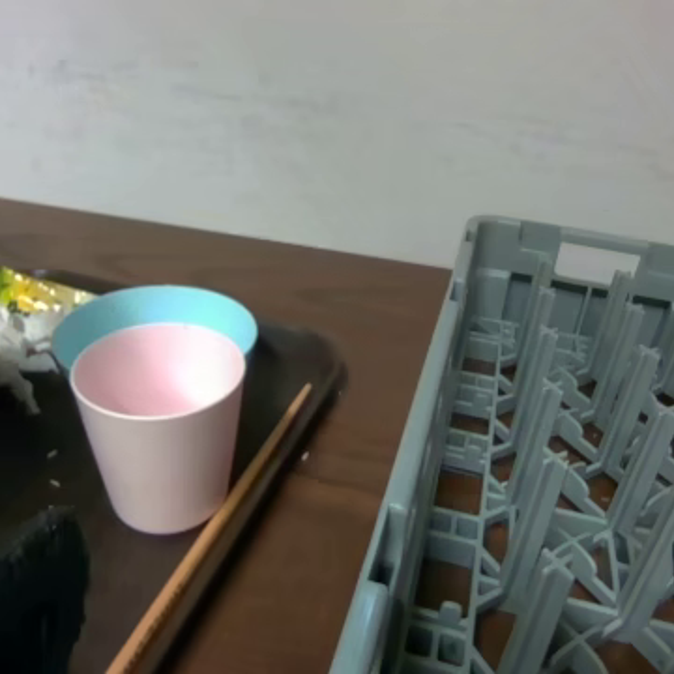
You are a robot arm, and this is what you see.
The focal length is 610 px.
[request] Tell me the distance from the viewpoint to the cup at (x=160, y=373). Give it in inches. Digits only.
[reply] 12.0
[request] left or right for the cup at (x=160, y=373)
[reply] left
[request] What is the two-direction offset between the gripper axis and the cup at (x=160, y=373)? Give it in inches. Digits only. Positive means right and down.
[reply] [-4.2, 2.9]
